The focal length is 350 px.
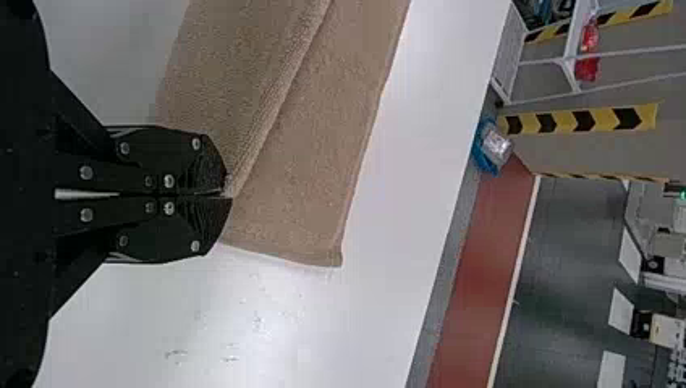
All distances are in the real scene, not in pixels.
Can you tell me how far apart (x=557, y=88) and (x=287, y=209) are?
2241 millimetres

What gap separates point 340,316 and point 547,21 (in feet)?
8.761

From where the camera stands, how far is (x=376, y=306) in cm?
41.4

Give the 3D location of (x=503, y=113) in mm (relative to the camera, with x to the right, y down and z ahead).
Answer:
(991, -500, 2226)

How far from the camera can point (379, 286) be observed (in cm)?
41.5

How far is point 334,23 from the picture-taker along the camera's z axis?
0.334 metres

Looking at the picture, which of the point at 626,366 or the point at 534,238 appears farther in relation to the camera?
the point at 626,366

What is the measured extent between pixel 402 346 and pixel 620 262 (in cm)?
645.6

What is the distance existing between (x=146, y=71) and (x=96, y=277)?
0.141m

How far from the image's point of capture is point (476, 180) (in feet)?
7.130

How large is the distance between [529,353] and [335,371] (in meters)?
3.389

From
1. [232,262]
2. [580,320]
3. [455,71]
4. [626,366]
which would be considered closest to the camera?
[232,262]

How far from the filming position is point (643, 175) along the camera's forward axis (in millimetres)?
2215

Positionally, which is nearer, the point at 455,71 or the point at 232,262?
the point at 232,262

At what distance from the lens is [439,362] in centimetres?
206.3

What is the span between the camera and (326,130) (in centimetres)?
33.7

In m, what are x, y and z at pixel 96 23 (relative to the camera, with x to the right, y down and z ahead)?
(-0.158, -0.106, 0.218)

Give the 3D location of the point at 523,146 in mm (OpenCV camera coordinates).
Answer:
(1184, -313, 2364)

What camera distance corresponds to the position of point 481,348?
2420mm

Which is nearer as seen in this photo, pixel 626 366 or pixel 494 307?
pixel 494 307

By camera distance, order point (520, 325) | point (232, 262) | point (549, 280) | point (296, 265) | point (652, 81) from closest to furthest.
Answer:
point (232, 262), point (296, 265), point (652, 81), point (520, 325), point (549, 280)

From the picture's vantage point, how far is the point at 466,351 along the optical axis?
7.479 ft

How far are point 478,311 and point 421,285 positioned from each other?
2129 millimetres
